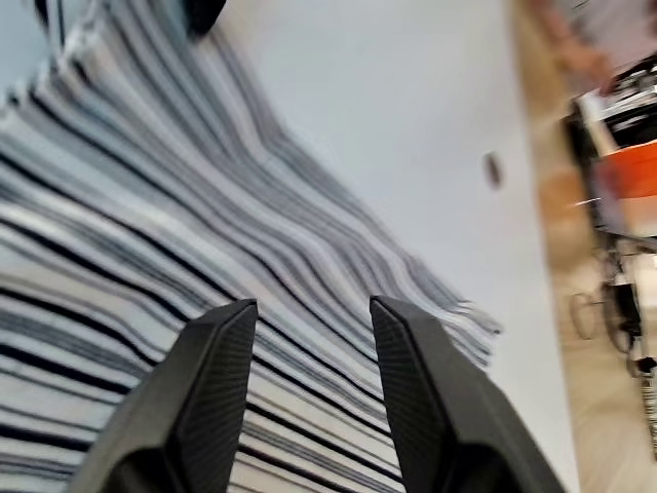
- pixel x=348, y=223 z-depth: 0.207 meters.
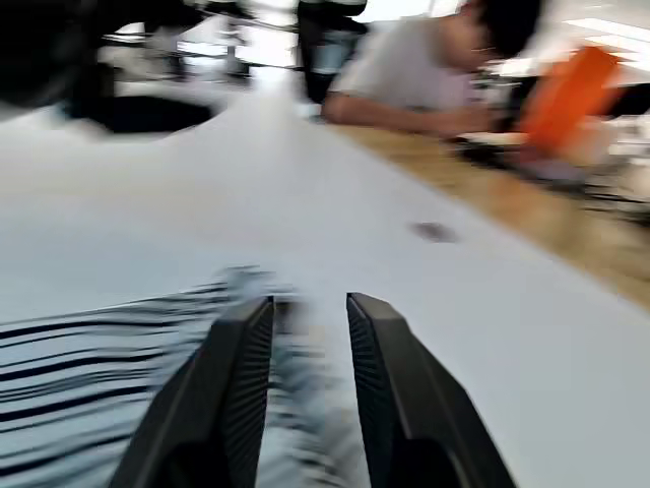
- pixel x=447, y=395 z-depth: 0.061 meters.
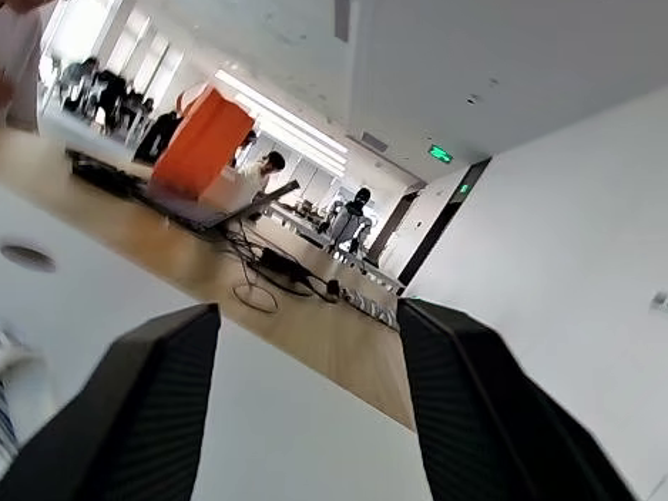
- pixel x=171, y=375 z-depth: 0.072 meters.
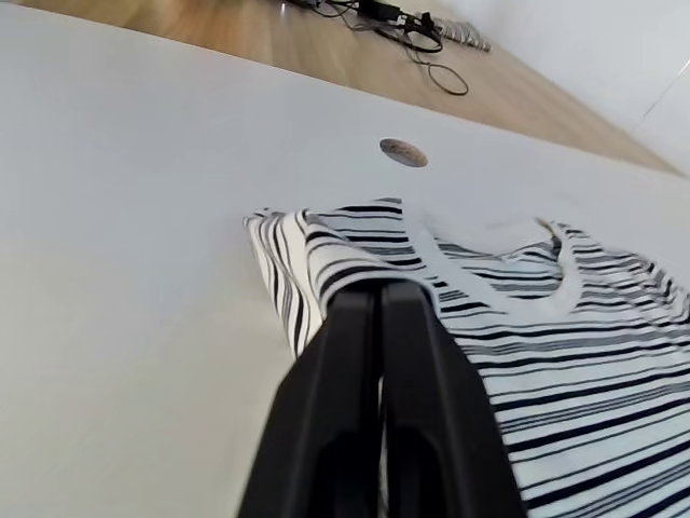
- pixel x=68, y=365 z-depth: 0.138 meters.
